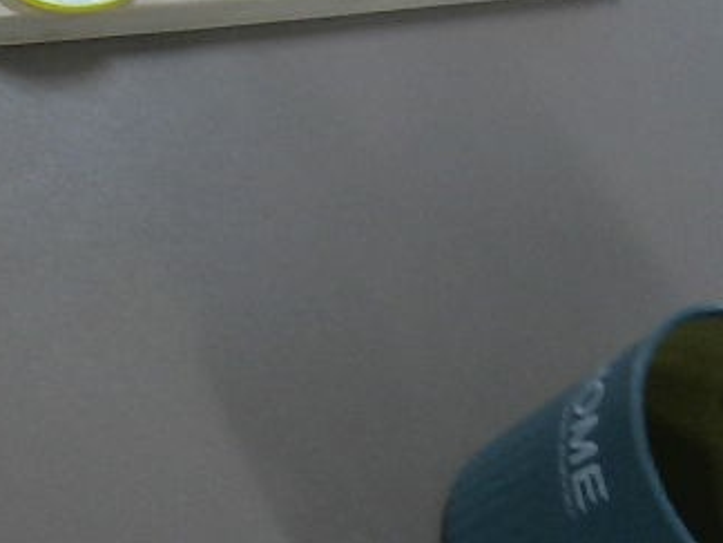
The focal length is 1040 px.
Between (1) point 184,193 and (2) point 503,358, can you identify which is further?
(2) point 503,358

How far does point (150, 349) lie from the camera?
317 millimetres

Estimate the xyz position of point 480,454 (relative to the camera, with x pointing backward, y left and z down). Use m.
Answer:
(-0.333, -0.037, 0.057)

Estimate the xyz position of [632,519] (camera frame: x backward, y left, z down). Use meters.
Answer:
(-0.254, -0.063, 0.058)

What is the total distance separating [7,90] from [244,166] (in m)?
0.09

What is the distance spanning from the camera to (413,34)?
0.44 m

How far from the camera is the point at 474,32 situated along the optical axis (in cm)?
45.9

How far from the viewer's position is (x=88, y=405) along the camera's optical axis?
11.77 inches

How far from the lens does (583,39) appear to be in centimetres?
49.1

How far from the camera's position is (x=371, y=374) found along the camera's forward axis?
1.139 ft

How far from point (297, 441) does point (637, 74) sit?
0.879ft

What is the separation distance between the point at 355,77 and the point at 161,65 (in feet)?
0.27

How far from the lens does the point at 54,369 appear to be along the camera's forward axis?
0.984ft

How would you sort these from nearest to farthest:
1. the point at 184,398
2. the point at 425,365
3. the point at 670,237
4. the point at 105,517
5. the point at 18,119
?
the point at 105,517
the point at 184,398
the point at 18,119
the point at 425,365
the point at 670,237

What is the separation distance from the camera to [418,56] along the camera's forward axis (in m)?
0.44

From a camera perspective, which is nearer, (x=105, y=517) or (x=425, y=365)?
(x=105, y=517)

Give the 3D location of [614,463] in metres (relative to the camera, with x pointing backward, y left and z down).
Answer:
(-0.257, -0.060, 0.046)

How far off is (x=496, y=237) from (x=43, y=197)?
0.17 m

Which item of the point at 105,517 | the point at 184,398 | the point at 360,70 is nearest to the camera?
the point at 105,517

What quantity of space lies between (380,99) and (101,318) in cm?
15.6

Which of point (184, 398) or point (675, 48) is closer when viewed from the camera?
point (184, 398)

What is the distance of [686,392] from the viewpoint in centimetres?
31.7

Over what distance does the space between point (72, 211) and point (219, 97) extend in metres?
0.08
